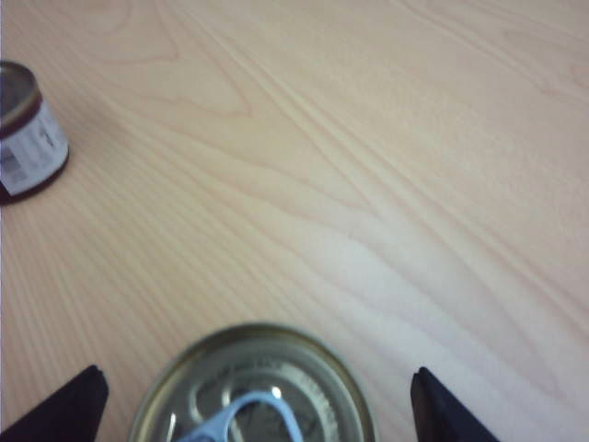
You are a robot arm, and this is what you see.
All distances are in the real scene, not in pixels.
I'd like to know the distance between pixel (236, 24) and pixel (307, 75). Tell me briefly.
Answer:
~3.2in
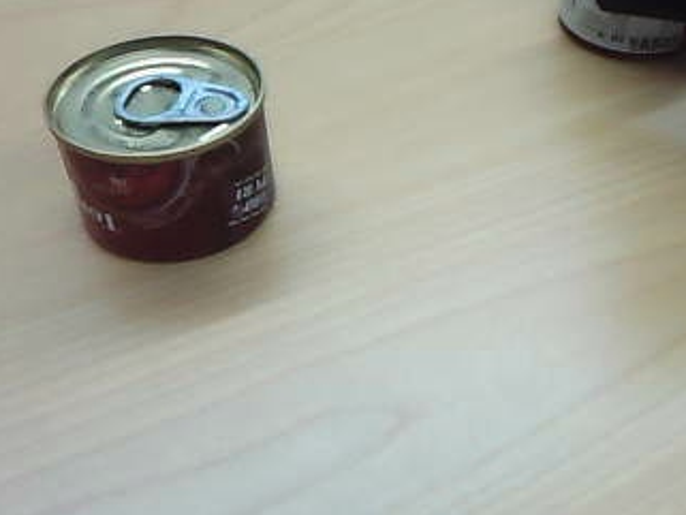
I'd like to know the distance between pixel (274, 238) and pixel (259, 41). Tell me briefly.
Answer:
~4.0in
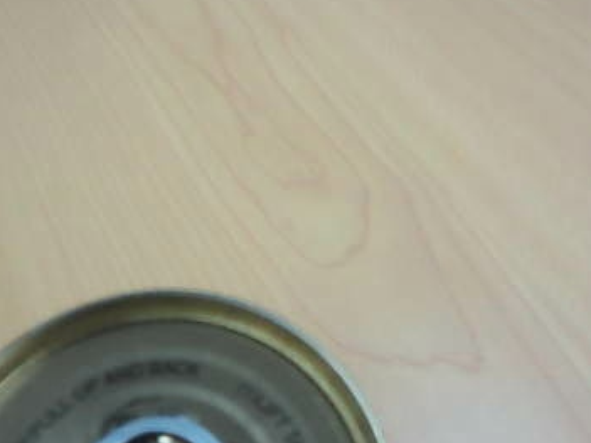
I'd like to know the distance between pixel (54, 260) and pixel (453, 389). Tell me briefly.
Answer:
~5.6in
